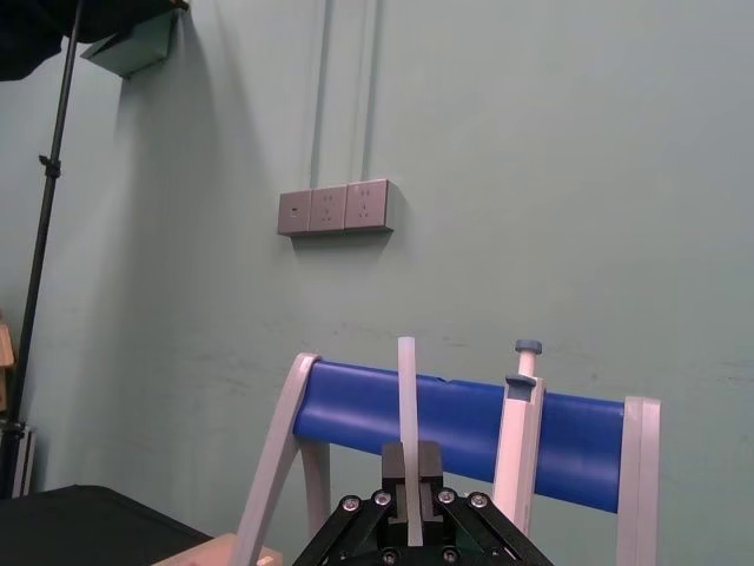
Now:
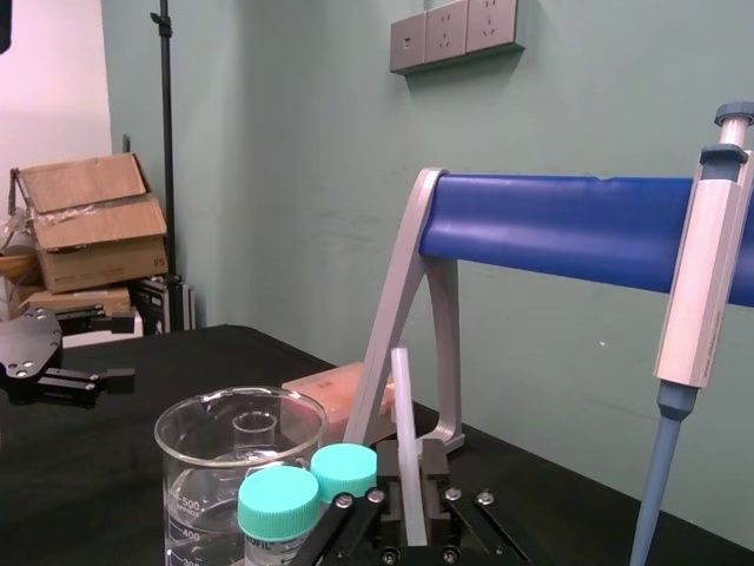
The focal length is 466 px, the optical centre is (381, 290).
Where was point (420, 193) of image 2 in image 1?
[296, 376]
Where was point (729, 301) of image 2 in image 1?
[535, 493]
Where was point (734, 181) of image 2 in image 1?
[528, 401]
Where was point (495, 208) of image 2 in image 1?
[360, 397]
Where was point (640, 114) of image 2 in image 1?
[484, 294]
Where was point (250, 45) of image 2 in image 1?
[142, 188]
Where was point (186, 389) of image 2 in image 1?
out of view
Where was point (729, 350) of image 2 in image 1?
hidden
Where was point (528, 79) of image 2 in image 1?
[396, 255]
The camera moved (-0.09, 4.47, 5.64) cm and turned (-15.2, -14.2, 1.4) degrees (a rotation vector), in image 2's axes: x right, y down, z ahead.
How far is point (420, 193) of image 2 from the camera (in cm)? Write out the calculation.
Same point in image 1: (296, 376)
Lens distortion: small
Without the rotation = (296, 376) rotated by (15.2, 14.2, -1.4) degrees = (414, 251)
Parallax in y = 251 − 193 = 58 px
Pixels from centre = 251 − 290 = -39 px
Depth = (focal length × move down − pixels from centre × move ahead) ÷ parallax = (466 × 4.47 − (-39) × 5.64) ÷ 58 = (2083.02 − (-219.96)) ÷ 58 = 2302.98 ÷ 58 = 39.7 cm
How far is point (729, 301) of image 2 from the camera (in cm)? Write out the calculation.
Same point in image 1: (535, 493)
Lens distortion: small
Without the rotation = (535, 493) rotated by (15.2, 14.2, -1.4) degrees = (663, 368)
Parallax in y = 368 − 301 = 67 px
Pixels from centre = 368 − 290 = 78 px
Depth = (focal length × move down − pixels from centre × move ahead) ÷ parallax = (466 × 4.47 − 78 × 5.64) ÷ 67 = (2083.02 − 439.92) ÷ 67 = 1643.1 ÷ 67 = 24.5 cm
